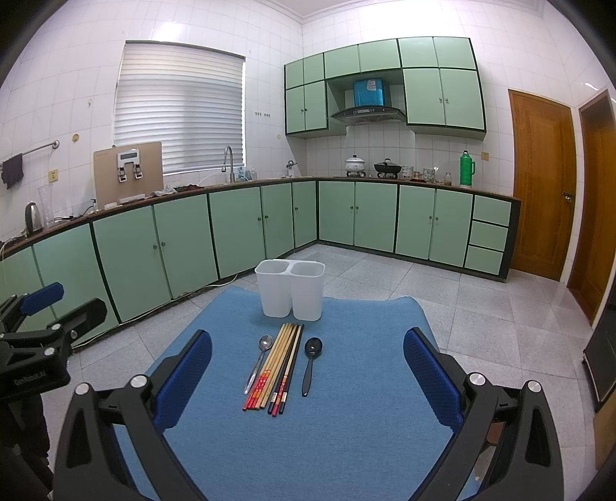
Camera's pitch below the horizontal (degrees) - 18°
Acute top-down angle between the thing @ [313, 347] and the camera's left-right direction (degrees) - 75°
